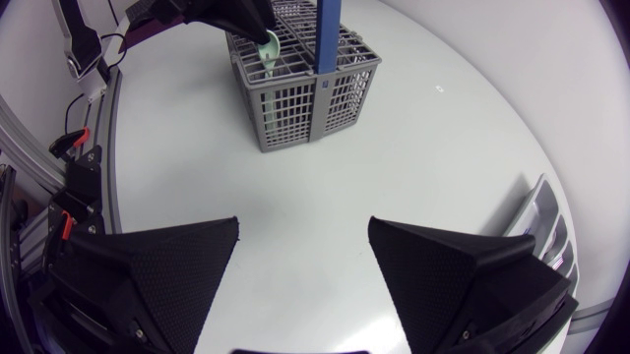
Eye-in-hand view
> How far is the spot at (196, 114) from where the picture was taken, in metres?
~0.319 metres
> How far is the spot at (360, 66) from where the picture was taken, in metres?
~0.207 metres
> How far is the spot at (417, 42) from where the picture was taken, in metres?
~0.490 metres
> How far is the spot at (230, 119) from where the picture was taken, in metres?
~0.316 metres
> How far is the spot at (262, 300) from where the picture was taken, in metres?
~0.203 metres
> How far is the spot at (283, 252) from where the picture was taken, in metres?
~0.231 metres
